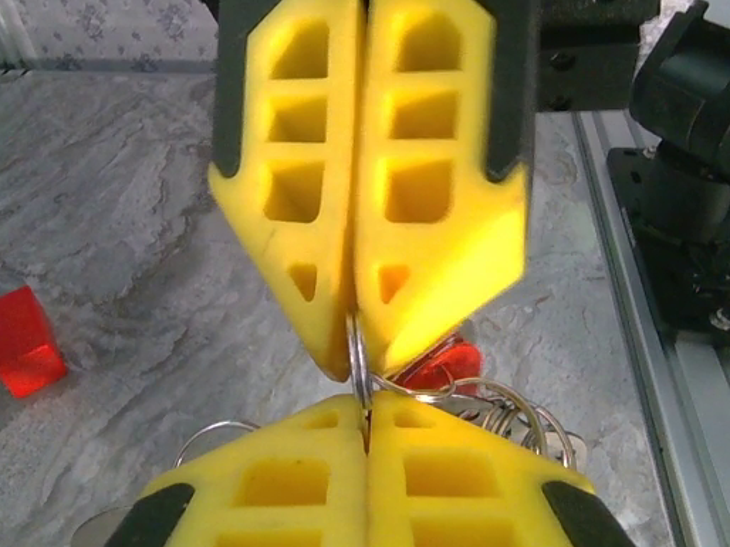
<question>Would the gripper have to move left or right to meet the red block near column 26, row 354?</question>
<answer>left</answer>
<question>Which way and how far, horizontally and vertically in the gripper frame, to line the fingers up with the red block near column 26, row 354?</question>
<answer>left: 190 millimetres; down: 133 millimetres</answer>
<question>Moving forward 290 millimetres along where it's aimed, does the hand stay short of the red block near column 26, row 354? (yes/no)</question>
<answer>no</answer>
